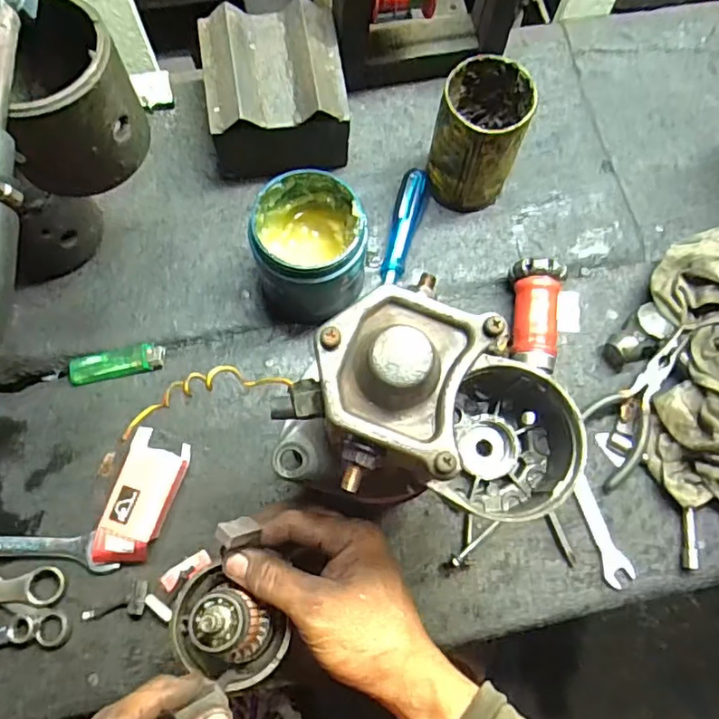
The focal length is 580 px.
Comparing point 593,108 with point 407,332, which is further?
point 593,108

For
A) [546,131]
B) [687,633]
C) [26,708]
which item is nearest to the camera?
[26,708]

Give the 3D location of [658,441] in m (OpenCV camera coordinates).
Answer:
(0.255, 0.070, 0.490)

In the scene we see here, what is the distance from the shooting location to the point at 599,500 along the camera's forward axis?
0.49m

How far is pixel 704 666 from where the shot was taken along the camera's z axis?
1251mm

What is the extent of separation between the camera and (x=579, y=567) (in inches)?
18.44

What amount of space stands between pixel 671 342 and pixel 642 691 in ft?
3.62

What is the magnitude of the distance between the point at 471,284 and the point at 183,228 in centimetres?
27.7

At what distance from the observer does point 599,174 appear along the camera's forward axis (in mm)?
582

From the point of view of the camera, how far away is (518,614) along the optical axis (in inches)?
18.07

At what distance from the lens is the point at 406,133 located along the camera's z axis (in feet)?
1.93

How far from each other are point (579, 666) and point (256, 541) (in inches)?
46.14

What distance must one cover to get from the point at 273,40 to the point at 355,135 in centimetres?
11.5

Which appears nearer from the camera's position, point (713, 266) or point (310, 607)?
point (310, 607)

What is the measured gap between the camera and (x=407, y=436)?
22.8cm

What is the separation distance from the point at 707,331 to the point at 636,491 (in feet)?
0.48

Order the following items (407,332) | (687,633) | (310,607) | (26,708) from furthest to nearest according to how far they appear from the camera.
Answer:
(687,633)
(26,708)
(310,607)
(407,332)

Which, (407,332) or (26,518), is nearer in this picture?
(407,332)

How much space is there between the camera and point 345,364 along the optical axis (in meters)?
0.24

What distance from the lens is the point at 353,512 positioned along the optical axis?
0.48 metres

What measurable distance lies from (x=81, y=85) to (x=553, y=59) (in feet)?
1.65

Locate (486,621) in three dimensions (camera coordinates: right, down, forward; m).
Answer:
(0.101, 0.209, 0.457)

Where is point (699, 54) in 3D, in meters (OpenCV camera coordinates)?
(0.377, -0.337, 0.639)
